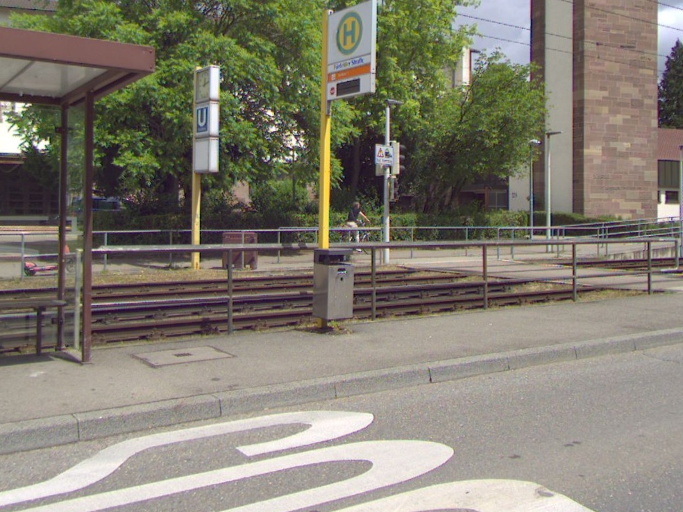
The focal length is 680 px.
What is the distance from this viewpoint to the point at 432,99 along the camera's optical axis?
25.5m

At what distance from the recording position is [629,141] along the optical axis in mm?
39932

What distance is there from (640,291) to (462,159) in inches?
586

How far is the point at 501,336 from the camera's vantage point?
728 centimetres

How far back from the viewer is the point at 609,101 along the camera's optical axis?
39.2m

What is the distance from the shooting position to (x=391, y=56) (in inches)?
912

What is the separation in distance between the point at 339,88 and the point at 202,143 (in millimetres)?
8473

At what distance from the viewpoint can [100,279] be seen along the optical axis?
12330mm

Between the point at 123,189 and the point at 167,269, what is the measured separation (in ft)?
20.9

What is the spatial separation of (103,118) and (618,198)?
31501 millimetres

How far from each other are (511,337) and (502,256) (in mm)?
13032

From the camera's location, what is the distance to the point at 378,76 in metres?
23.8

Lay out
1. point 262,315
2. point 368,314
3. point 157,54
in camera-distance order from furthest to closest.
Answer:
point 157,54
point 262,315
point 368,314

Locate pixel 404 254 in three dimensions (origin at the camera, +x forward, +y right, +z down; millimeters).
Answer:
(19242, 1637, -55)

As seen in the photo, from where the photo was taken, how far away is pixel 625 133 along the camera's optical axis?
3967 cm

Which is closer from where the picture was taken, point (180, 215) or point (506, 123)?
point (180, 215)

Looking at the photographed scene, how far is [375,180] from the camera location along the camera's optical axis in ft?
96.4

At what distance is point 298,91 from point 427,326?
12.8 meters

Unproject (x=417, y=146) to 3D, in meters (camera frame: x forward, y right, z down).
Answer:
(29.83, 3.15, -4.56)

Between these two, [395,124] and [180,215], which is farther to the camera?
[395,124]

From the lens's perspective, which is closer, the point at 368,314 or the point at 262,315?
the point at 368,314

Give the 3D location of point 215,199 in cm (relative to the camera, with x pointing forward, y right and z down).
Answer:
(2141, -404, -172)

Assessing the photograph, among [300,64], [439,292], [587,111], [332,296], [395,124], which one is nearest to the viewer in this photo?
[332,296]
